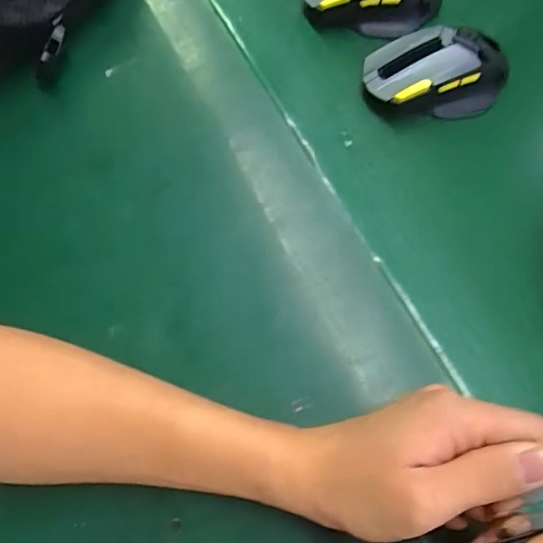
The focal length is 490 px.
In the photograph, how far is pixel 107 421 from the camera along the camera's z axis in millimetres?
243

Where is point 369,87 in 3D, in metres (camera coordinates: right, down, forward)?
(0.076, -0.144, 0.379)

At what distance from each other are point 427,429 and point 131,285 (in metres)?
0.212

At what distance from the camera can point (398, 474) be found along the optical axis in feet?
0.689

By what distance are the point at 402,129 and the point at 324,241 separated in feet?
0.377

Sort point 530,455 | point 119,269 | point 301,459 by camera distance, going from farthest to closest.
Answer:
point 119,269 → point 301,459 → point 530,455

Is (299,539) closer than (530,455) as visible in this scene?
No

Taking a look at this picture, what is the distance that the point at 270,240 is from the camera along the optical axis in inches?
13.30

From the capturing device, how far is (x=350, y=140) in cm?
37.8

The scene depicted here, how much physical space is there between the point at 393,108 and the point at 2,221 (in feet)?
1.001

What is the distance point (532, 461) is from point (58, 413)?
219 millimetres

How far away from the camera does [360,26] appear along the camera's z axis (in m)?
0.413

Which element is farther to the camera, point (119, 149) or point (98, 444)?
point (119, 149)

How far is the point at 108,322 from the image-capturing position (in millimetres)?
322

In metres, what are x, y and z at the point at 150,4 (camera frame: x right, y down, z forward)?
(-0.108, -0.239, 0.436)

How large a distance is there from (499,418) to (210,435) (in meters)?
0.136

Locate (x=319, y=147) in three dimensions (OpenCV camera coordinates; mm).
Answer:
(38, -98, 385)

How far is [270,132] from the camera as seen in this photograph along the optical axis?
38.5cm

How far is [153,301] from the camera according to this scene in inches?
12.92

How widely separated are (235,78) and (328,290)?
8.36 inches

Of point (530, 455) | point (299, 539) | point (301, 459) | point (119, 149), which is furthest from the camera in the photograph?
point (119, 149)

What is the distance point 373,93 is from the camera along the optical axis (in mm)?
376

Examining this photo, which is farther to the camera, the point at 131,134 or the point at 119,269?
the point at 131,134
